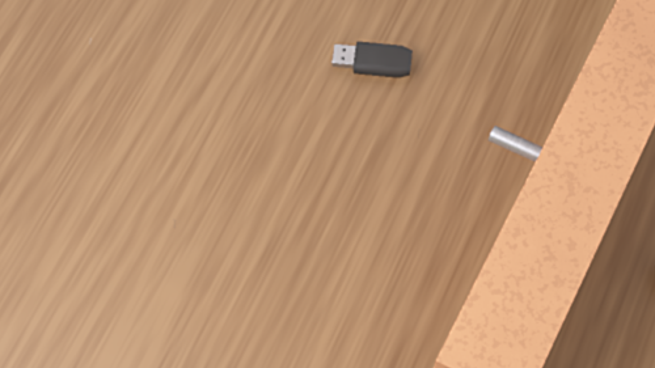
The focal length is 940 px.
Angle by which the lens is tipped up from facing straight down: 23°
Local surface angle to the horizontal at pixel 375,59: 1°
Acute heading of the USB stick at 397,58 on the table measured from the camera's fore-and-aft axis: 79°
